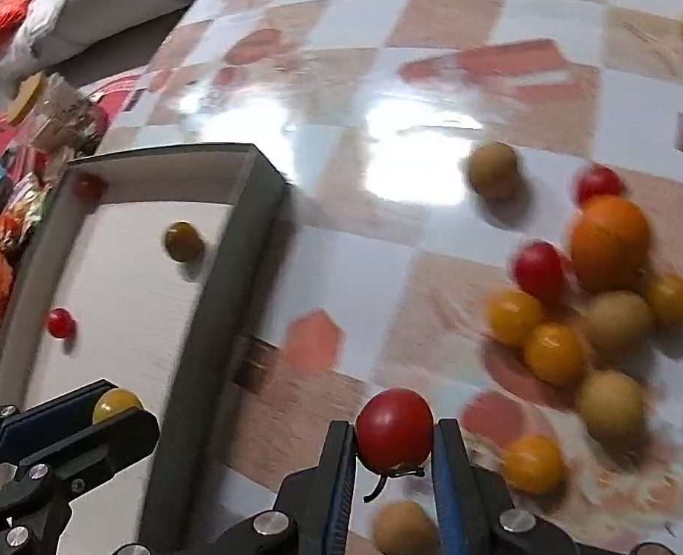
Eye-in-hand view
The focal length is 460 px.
The spot at (498, 552) is how far from the camera?
A) 6 centimeters
B) 3 centimeters
C) 5 centimeters
Answer: A)
Compared to the spot at (237, 541), how much farther from the lens is the spot at (293, 262)?
A) 17 centimeters
B) 8 centimeters
C) 79 centimeters
D) 36 centimeters
Answer: A)
How far apart are the spot at (45, 150) and the spot at (570, 370) in real space, point to point?
A) 90 centimeters
B) 42 centimeters
Answer: A)
For this image, determine the depth of the spot at (497, 340).
A) 9 centimeters
B) 12 centimeters
C) 6 centimeters
D) 18 centimeters
Answer: D)
Find the distance between the spot at (570, 370) and the camera.
A) 55 centimeters
B) 15 centimeters
C) 36 centimeters
D) 23 centimeters
Answer: B)
What's the depth to the spot at (621, 354)?
A) 25 centimeters
B) 8 centimeters
C) 14 centimeters
Answer: C)
